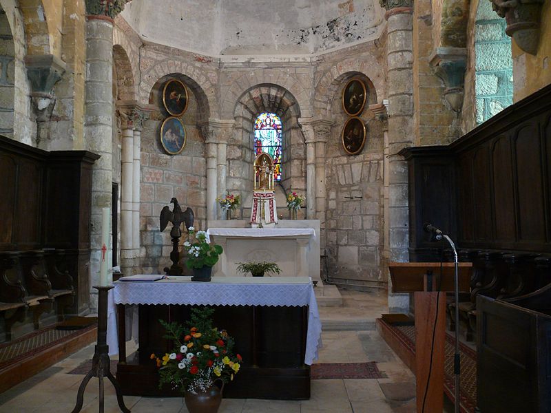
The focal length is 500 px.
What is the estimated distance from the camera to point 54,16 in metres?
7.98

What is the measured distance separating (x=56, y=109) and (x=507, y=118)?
6.75 meters

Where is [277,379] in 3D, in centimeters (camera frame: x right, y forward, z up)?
(2, 445, -154)

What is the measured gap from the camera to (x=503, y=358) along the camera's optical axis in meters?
3.01

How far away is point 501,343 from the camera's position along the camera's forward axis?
3.08 m

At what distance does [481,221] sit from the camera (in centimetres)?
688

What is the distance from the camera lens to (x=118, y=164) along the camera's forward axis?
11.7 m

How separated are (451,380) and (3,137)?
602 centimetres

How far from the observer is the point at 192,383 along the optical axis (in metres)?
3.90

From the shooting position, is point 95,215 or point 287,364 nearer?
point 287,364

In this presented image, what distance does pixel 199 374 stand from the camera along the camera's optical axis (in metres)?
3.89

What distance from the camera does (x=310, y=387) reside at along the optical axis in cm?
452

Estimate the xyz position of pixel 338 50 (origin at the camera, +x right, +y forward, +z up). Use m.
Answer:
(1.55, 12.34, 3.85)

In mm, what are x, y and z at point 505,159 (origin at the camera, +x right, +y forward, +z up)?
(2773, 6023, 568)

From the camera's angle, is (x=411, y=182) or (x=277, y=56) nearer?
(x=411, y=182)

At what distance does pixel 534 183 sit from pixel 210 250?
3.48 metres

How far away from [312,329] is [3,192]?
4.90 m

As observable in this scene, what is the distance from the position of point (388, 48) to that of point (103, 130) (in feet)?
17.3

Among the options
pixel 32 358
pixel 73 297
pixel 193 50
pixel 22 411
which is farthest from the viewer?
pixel 193 50

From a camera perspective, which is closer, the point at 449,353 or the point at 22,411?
the point at 22,411

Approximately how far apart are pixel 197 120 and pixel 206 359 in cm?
976

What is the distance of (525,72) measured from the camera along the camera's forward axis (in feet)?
18.4

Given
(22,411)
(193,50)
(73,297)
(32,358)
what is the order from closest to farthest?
1. (22,411)
2. (32,358)
3. (73,297)
4. (193,50)
